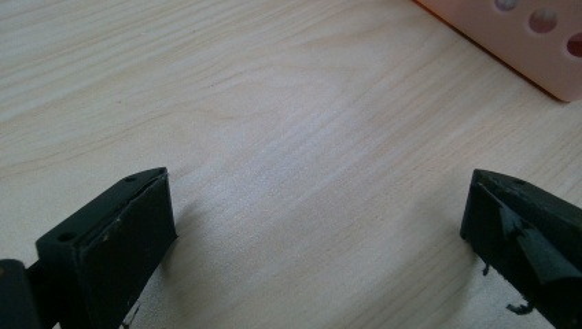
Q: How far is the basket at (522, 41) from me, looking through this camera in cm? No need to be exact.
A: 16 centimetres
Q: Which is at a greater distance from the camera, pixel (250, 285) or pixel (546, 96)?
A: pixel (546, 96)
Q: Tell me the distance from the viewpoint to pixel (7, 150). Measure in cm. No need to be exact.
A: 14 centimetres
